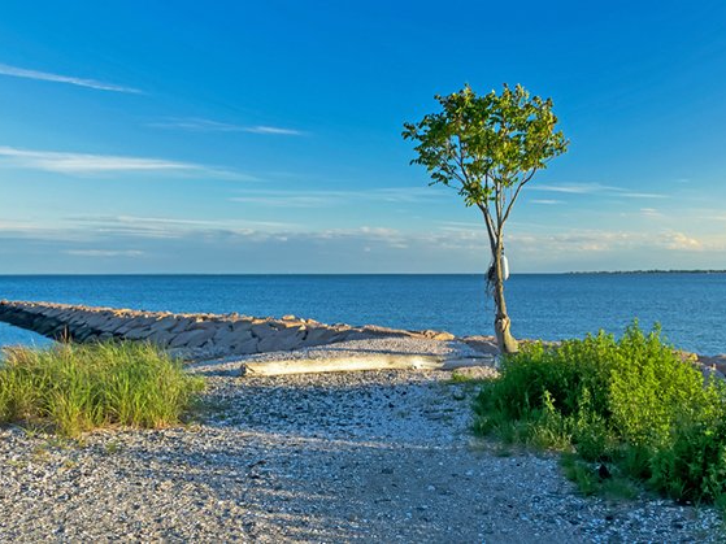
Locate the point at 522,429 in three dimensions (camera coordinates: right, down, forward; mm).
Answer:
(1774, 1746, 6990)

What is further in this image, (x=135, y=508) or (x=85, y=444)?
(x=85, y=444)

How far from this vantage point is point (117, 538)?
4.75 meters

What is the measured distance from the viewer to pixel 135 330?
29306mm

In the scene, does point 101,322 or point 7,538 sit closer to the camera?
point 7,538

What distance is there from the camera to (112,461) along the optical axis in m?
6.60

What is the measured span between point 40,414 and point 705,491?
761cm

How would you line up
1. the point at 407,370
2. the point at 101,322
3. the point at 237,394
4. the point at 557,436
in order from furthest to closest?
the point at 101,322, the point at 407,370, the point at 237,394, the point at 557,436

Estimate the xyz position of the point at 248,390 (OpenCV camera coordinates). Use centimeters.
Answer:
(-186, 193, 1028)

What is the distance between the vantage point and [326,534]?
479 cm

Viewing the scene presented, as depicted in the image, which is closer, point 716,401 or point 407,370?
point 716,401

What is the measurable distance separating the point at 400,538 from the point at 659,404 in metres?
3.57

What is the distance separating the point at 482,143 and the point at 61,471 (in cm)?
950

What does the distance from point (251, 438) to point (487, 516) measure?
3.35 metres

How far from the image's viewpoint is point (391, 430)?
7.89 meters

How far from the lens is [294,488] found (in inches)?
226

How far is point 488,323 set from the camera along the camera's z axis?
4224 cm

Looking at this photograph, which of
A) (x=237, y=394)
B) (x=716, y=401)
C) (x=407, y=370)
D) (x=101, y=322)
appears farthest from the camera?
(x=101, y=322)

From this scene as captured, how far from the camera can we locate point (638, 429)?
6.32 metres

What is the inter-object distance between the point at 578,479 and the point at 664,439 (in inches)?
36.4

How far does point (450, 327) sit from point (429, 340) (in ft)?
77.5

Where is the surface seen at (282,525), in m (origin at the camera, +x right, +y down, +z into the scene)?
(-0.63, 1.98, 4.93)

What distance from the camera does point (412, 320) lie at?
46.8m
